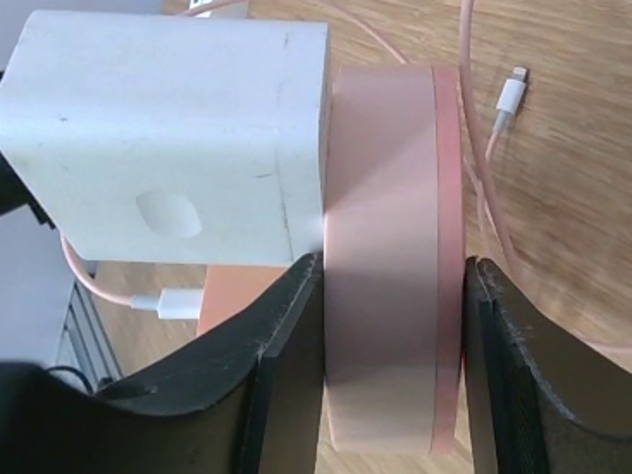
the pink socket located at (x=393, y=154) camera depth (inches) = 5.2
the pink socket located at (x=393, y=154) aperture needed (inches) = 1.1
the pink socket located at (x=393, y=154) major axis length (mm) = 84
